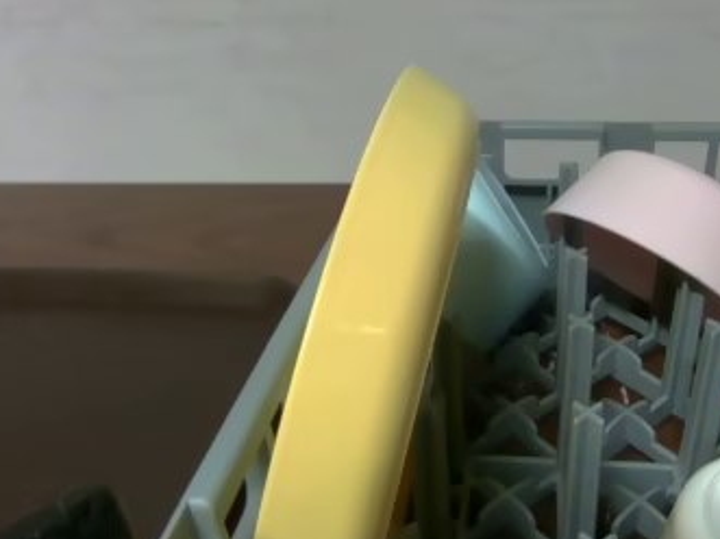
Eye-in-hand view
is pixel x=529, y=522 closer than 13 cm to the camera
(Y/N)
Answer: N
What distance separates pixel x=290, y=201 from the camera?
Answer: The depth is 62.1 cm.
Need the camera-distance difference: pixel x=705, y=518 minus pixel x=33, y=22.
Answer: Around -47.2 cm, I think.
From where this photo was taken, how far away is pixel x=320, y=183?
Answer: 64.8 cm.
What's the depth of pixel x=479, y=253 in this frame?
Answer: Somewhere near 30.8 cm.
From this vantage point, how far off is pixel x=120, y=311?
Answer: Its depth is about 48.5 cm.
